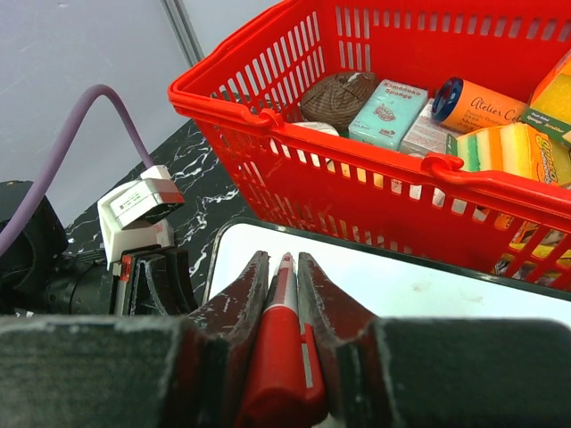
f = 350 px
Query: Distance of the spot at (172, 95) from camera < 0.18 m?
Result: no
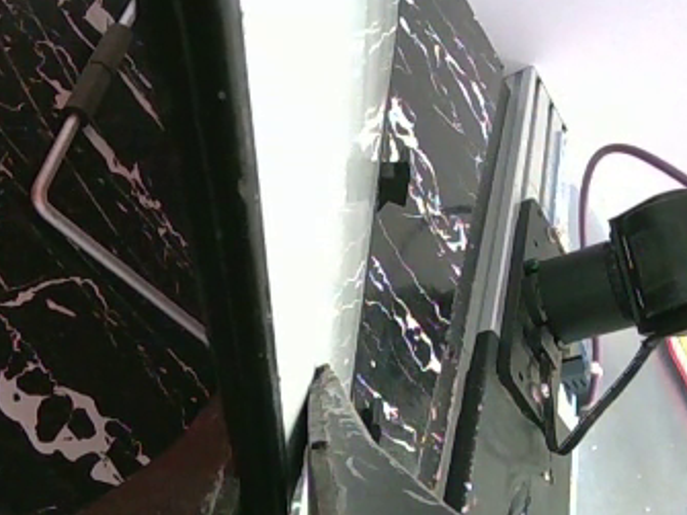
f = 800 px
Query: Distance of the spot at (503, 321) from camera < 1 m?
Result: yes
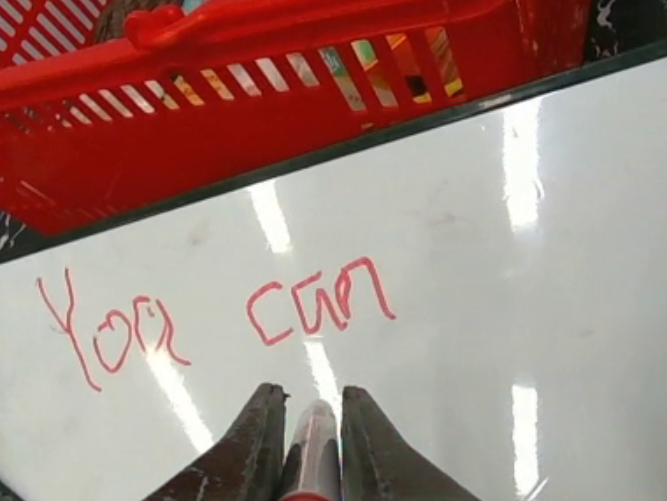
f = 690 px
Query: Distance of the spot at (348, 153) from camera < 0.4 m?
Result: yes
